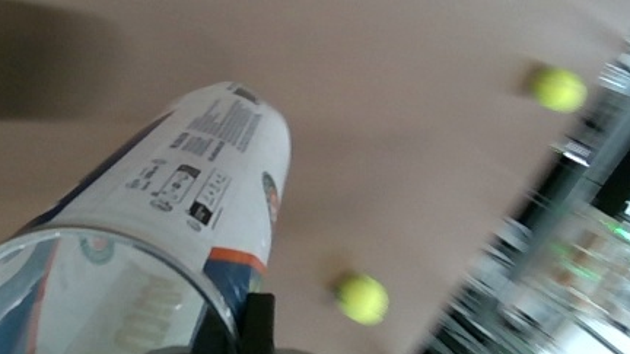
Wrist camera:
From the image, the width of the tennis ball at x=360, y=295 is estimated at 7.4 cm.
